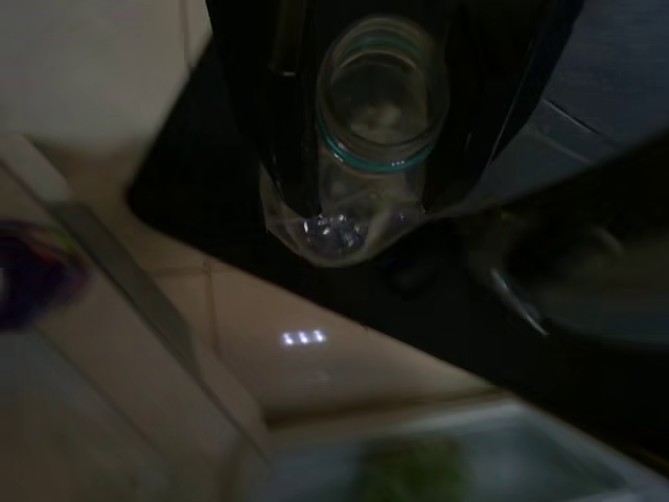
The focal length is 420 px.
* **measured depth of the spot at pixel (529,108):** 73 mm
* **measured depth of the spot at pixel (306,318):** 717 mm
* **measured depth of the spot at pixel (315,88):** 75 mm
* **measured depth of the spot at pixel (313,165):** 89 mm
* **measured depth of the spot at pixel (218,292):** 679 mm
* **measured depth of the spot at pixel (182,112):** 635 mm
